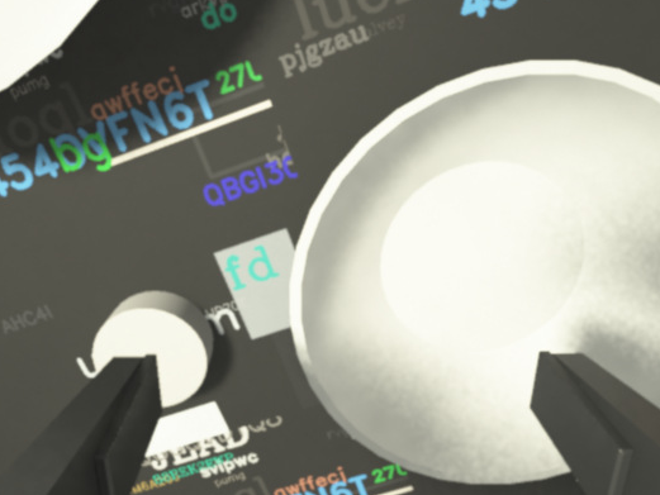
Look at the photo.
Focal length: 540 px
**Question:** how far behind the surface at [654, 118], depth-wise, is the cap at pixel [161, 334] in cm?
**Answer:** approx. 3.2 cm

**Question:** Let me check the distance from the bowl at pixel [507, 263] to the surface at [517, 465]. I need it in cm.
**Answer:** approx. 6.7 cm

**Question:** Find the depth of the bowl at pixel [507, 263]. I need it in cm.
**Answer:** approx. 18.8 cm

**Question:** From this vantage point, how far off is the surface at [85, 85] in cm?
**Answer:** approx. 16.6 cm

**Question:** Give the depth of the surface at [96, 19] relative to the camera. I need it in cm.
**Answer:** approx. 16.0 cm

**Question:** Find the depth of the surface at [167, 327]. I need it in cm.
**Answer:** approx. 17.8 cm

**Question:** Depth of the surface at [517, 465] from the viewer in cm?
**Answer:** approx. 17.9 cm

**Question:** How far is the cap at pixel [161, 334] located from the surface at [337, 247] in cm?
**Answer:** approx. 6.7 cm

